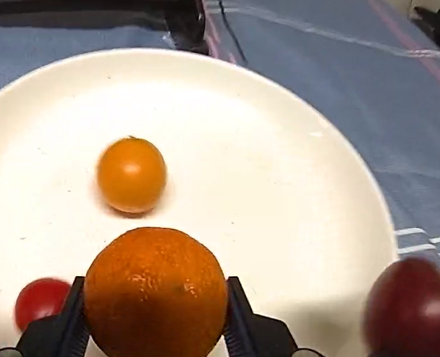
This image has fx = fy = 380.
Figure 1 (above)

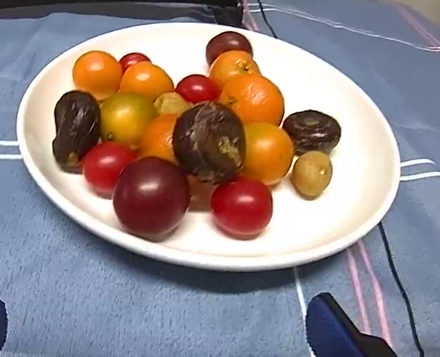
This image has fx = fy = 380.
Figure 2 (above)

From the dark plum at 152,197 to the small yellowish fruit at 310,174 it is 4 inches.
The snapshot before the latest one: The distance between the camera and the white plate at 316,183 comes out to 10 inches.
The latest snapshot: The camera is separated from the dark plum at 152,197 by 7 inches.
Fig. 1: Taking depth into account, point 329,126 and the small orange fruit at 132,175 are 6 inches apart.
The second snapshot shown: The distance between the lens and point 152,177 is 7 inches.
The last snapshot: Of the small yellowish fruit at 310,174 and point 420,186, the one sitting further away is point 420,186.
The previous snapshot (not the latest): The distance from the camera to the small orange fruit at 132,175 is 7 inches.
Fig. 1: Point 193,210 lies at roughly 9 inches from the camera.
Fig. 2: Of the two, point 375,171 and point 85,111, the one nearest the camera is point 85,111.
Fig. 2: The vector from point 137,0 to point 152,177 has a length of 12 inches.
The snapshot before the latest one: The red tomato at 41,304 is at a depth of 5 inches.
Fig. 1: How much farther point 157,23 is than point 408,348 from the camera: 10 inches.
